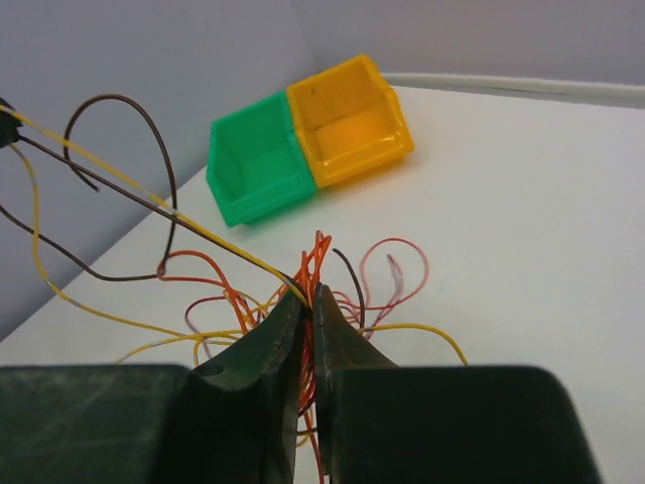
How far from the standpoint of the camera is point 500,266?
1.138 feet

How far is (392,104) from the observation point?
1.464 ft

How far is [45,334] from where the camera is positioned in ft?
1.68

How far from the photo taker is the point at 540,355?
0.943 feet

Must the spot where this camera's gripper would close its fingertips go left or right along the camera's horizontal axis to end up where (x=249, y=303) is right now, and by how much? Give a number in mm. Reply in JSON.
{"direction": "left", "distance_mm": 74}

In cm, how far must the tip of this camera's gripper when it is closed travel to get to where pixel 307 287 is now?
0.3

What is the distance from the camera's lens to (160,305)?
470mm

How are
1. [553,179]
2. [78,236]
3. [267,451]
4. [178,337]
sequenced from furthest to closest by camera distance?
[78,236]
[178,337]
[553,179]
[267,451]

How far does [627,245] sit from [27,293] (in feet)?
2.42

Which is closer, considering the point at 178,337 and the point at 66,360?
the point at 178,337

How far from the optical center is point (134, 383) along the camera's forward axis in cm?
3.3

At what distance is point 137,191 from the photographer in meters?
0.64

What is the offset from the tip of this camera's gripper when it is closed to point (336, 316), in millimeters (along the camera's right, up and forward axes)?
(8, -1, -38)

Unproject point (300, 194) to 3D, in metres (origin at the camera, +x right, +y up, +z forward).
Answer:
(-0.028, 0.060, 0.474)

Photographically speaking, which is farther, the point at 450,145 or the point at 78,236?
the point at 78,236

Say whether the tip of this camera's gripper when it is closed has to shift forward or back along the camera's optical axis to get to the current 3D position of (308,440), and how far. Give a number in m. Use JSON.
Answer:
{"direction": "back", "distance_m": 0.093}

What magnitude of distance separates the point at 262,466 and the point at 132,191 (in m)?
0.66

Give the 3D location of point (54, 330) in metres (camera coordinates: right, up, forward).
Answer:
(-0.350, -0.111, 0.511)

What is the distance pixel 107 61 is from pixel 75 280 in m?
0.31

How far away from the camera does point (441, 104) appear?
53.8 cm

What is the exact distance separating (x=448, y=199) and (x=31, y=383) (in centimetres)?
42.2

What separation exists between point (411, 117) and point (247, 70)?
32.1 cm

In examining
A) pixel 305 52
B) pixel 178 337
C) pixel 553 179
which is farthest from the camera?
pixel 305 52

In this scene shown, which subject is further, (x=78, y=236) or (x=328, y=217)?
(x=78, y=236)

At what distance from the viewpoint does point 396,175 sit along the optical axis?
47.3cm

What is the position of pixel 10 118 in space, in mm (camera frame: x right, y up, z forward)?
(-124, 50, 155)

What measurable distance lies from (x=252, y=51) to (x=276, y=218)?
35.9 cm
